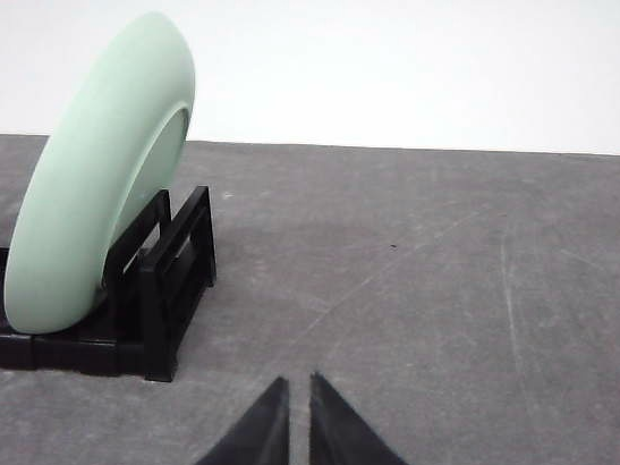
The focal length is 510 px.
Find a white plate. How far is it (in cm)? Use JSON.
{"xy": [111, 153], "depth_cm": 23.1}
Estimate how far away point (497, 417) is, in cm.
28.5
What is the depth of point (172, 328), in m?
0.311
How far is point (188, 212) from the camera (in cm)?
32.6
